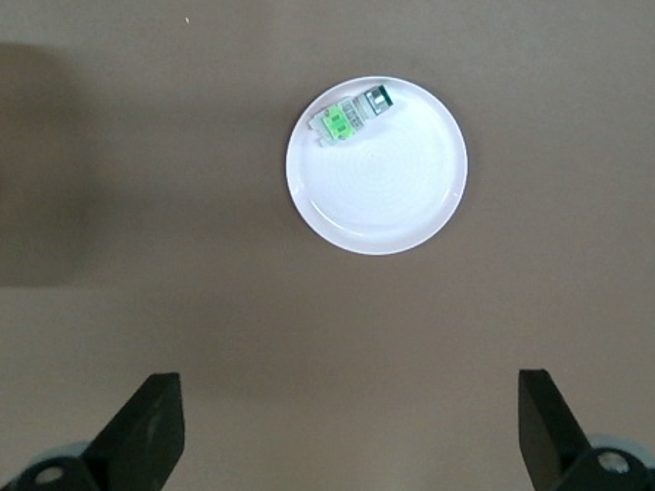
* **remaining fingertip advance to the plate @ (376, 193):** 17.3 inches
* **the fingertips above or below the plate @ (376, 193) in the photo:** below
